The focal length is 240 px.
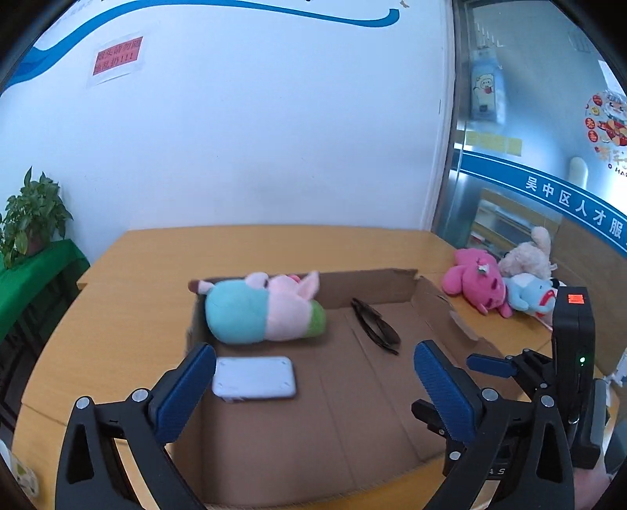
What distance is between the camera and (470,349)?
34.1 cm

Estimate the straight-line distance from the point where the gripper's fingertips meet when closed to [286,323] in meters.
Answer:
0.218

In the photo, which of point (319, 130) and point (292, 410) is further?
point (319, 130)

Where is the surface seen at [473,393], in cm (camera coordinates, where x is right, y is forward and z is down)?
(5.5, 6.2, 4.2)

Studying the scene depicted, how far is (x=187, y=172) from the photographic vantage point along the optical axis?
718mm

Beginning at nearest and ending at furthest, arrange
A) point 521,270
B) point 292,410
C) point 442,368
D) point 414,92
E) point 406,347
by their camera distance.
point 442,368, point 292,410, point 406,347, point 521,270, point 414,92

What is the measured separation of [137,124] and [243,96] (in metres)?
0.400

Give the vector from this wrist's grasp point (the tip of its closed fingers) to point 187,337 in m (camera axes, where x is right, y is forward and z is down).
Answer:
(-0.156, 0.130, 0.047)

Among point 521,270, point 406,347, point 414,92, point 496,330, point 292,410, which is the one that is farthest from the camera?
point 414,92

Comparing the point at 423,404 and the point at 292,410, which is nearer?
the point at 423,404

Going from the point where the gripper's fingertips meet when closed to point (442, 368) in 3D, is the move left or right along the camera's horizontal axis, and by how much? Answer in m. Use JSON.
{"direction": "right", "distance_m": 0.051}

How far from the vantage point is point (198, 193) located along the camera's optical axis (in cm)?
77.1

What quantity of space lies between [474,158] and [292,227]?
0.875m

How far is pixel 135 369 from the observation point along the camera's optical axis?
279 millimetres

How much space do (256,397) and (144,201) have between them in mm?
834

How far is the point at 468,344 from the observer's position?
34.7 cm

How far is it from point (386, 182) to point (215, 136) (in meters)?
0.694

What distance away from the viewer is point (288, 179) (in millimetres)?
834

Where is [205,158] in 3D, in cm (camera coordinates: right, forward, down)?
(-38.0, 71.5, -39.5)

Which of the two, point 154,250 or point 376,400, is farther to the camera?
point 154,250

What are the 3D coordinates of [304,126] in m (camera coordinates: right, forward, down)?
(-0.033, 0.748, -0.513)

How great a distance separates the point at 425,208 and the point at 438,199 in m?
0.087

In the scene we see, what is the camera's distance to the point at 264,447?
0.732 ft

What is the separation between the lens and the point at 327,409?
11.06 inches

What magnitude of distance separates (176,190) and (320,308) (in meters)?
0.718

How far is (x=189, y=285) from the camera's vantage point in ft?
1.083

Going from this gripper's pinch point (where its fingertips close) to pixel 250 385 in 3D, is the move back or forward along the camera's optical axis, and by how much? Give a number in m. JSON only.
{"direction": "forward", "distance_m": 0.145}
